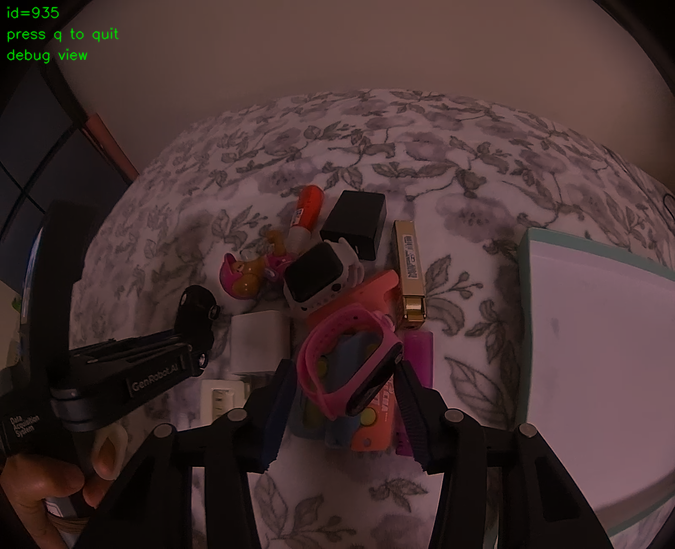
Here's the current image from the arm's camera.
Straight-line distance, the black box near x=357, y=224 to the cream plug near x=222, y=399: 159 mm.
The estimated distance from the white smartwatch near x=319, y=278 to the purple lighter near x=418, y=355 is 77 mm.
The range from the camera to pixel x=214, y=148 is 394 mm.
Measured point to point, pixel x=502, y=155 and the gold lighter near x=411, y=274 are 210 mm apart.
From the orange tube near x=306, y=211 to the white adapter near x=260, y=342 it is 120 mm.
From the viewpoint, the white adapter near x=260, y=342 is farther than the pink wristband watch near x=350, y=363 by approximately 25 mm.
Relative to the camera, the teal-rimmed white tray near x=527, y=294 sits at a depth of 140 mm.
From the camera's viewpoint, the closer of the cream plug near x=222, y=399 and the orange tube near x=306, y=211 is the cream plug.
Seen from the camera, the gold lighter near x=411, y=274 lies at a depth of 169 mm.
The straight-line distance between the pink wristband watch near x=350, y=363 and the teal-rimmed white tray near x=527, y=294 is 123 mm.
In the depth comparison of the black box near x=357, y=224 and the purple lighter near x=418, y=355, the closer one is the purple lighter.
